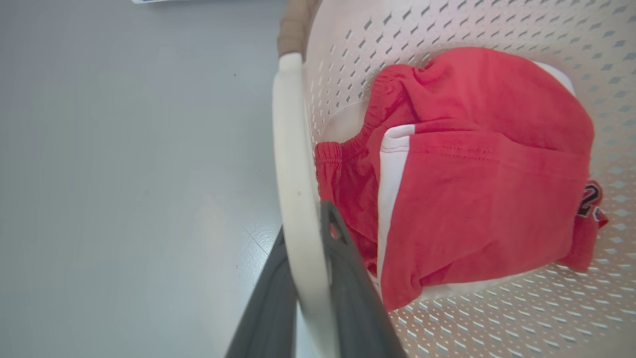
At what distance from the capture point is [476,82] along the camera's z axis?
16.7 cm

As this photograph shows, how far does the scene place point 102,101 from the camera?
28.8 centimetres

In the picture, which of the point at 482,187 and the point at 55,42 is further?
the point at 55,42

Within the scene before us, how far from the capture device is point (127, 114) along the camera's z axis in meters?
0.290

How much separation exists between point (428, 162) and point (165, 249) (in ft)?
0.982

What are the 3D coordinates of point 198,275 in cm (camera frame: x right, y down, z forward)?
(-14.3, 10.3, 29.0)

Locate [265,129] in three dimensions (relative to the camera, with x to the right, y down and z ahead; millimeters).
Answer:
(-66, -76, 310)

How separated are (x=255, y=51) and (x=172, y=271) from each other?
0.950ft

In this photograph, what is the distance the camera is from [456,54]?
16.5 cm

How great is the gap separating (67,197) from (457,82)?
1.367 feet

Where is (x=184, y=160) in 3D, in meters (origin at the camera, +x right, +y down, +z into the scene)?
(-0.163, -0.036, 0.299)

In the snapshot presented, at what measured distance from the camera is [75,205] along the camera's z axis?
10.97 inches

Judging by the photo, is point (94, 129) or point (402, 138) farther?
point (94, 129)

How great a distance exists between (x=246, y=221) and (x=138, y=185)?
0.135 metres

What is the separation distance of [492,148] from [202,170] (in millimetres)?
293

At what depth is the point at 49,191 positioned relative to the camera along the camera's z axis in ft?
0.909

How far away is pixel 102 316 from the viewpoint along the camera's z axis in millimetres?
273

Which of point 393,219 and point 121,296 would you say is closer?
point 393,219

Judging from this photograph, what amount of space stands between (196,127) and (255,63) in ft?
0.361

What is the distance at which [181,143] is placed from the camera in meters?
0.299

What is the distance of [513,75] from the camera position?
0.550ft
